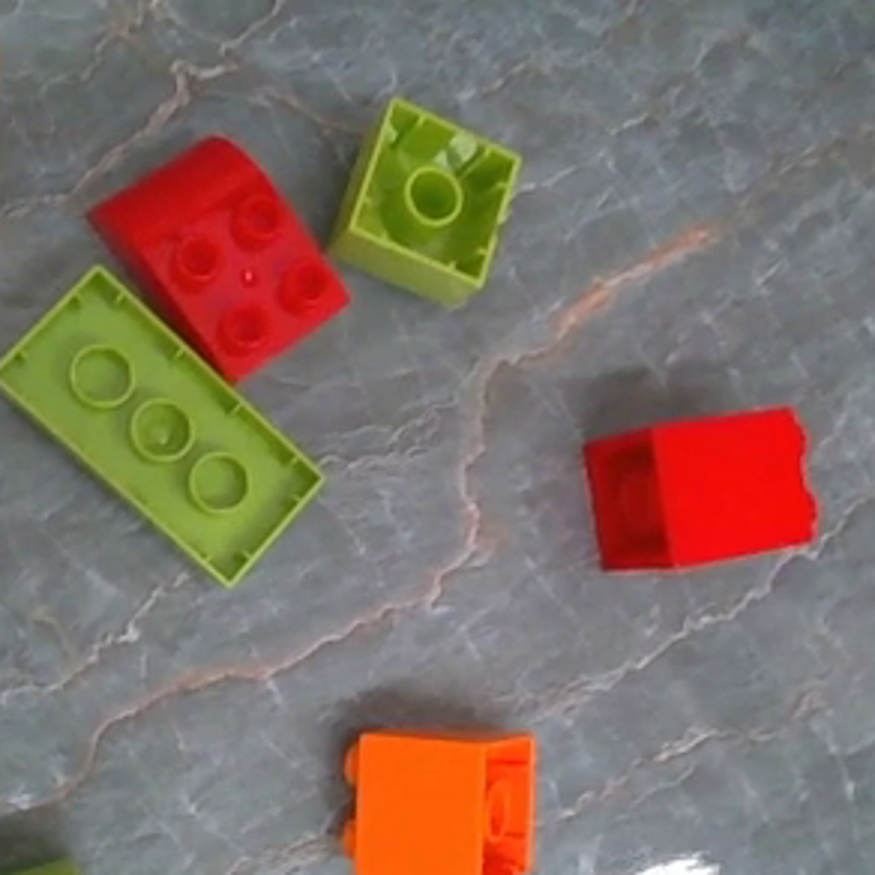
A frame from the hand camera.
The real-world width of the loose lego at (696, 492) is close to 0.03 metres.
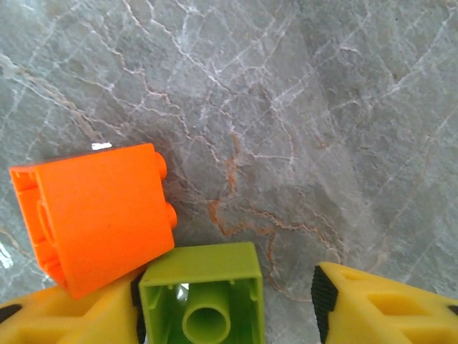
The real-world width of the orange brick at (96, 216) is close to 0.04 metres.
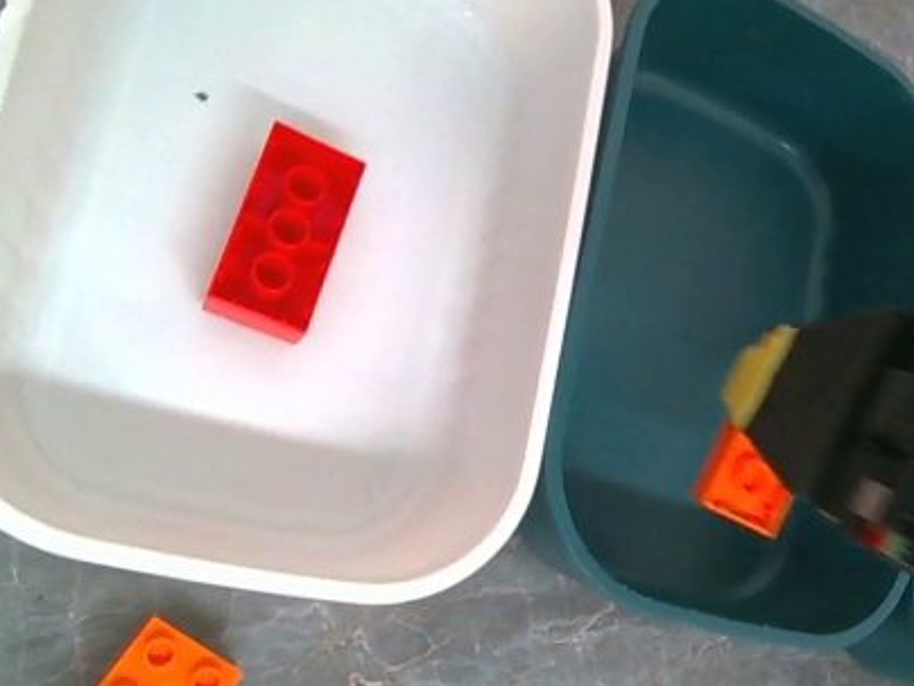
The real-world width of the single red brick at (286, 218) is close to 0.03 metres.
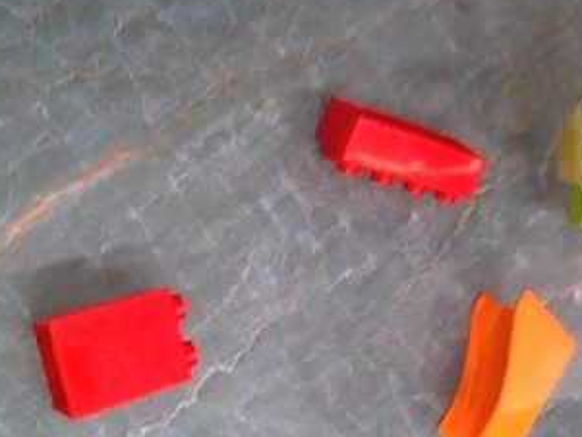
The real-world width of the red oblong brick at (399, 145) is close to 0.03 metres.
